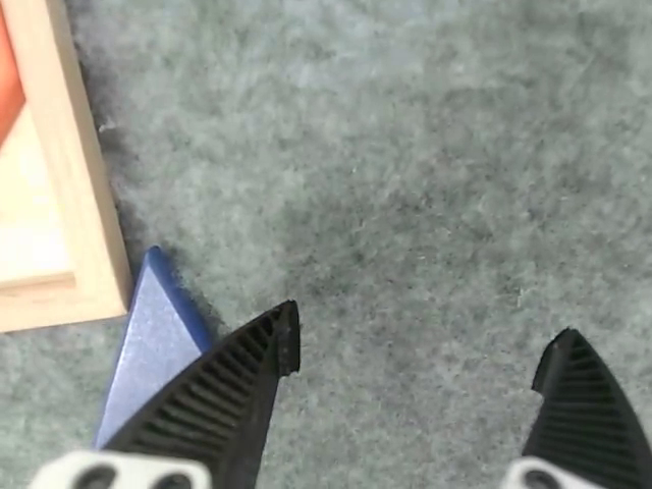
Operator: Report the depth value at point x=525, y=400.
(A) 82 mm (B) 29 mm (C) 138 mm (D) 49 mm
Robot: (C) 138 mm
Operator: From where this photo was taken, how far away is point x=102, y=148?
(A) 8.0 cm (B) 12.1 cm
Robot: (B) 12.1 cm
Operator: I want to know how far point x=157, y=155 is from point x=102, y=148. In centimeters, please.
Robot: 1.4 cm.
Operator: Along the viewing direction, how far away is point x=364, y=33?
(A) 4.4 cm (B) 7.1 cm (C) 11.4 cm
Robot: (C) 11.4 cm
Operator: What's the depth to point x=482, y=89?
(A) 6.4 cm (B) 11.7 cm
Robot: (B) 11.7 cm
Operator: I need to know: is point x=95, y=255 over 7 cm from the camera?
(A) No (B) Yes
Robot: (B) Yes
